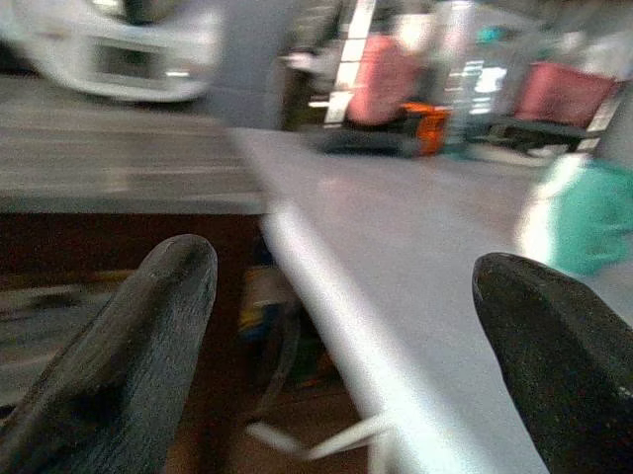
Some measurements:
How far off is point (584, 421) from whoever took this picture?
0.063 metres
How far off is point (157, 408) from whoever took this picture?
0.067 metres
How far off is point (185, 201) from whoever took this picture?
0.361 metres
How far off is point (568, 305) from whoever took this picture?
0.071 metres
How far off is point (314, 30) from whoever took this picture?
0.806 metres
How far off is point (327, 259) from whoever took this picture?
0.308 metres
